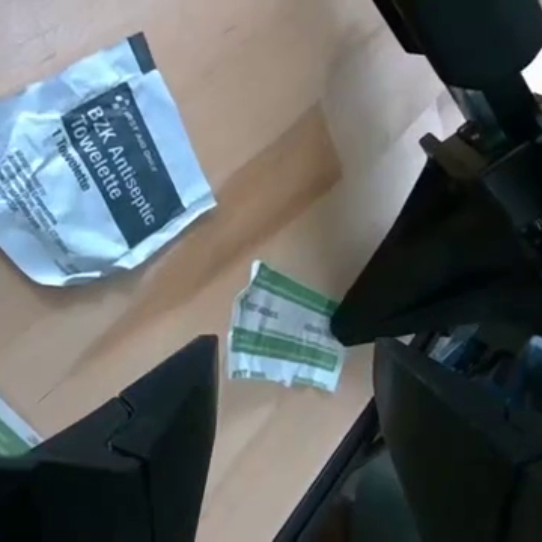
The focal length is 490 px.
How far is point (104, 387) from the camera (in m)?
0.132
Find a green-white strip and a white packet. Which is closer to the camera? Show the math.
Green-white strip: at (271, 280), depth: about 16.8 cm
White packet: at (71, 158), depth: about 11.2 cm
Depths: 11.2 < 16.8
Answer: white packet
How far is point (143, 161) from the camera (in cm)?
12.5
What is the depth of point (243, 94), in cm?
14.4
